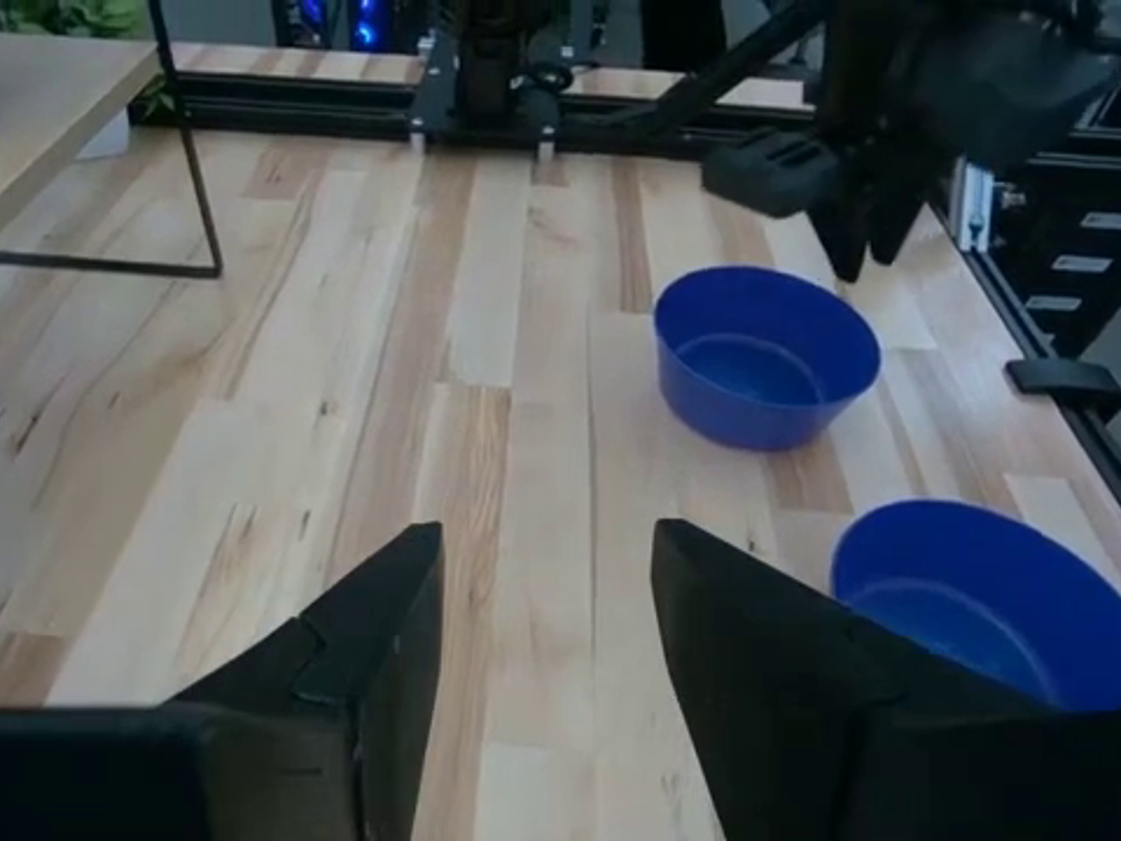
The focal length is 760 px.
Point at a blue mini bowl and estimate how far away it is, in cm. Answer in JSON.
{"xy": [769, 351], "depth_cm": 47.1}
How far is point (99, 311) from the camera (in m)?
0.485
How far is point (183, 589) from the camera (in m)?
0.346
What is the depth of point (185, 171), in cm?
61.4
